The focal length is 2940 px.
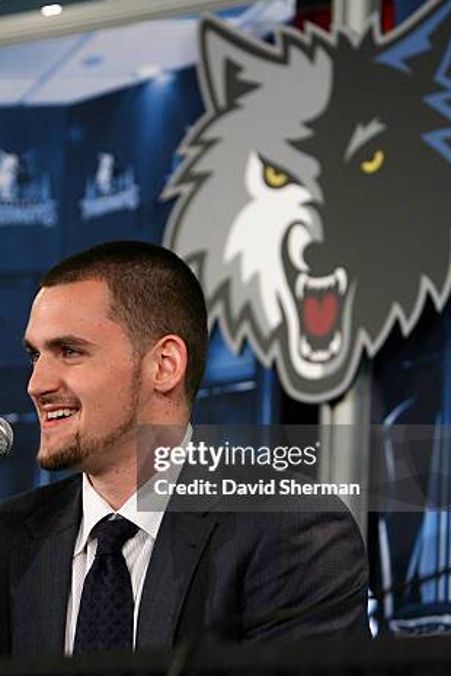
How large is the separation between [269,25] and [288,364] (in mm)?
1209

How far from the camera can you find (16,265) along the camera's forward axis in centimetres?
955

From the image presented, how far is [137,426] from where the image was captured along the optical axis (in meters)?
4.18

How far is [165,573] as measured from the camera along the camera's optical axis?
380cm

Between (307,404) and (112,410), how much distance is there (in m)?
4.46

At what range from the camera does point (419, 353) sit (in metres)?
8.33

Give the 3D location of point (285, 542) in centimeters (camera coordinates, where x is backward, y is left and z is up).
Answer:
(-386, -8, -27)

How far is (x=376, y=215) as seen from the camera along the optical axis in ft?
27.7

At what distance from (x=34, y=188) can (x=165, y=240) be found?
28.0 inches

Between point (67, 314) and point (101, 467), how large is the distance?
23 cm

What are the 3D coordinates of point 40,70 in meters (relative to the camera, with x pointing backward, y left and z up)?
(-9.82, 0.62, 0.89)

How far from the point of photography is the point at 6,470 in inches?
362

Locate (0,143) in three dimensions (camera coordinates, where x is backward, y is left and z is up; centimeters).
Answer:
(-977, 75, 65)

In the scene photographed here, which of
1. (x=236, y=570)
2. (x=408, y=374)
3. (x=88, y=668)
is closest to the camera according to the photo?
(x=88, y=668)

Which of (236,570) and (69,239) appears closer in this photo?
(236,570)

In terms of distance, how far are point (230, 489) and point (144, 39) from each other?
5.65 metres

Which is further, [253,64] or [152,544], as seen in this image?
[253,64]

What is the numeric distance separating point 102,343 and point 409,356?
13.9ft

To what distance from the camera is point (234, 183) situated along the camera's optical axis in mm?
8895

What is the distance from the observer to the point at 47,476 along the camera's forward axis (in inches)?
359

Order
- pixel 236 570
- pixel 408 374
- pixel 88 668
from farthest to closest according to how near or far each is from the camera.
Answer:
1. pixel 408 374
2. pixel 236 570
3. pixel 88 668

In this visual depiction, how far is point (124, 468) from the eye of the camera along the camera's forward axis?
4056 mm

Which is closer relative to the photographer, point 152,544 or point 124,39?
point 152,544
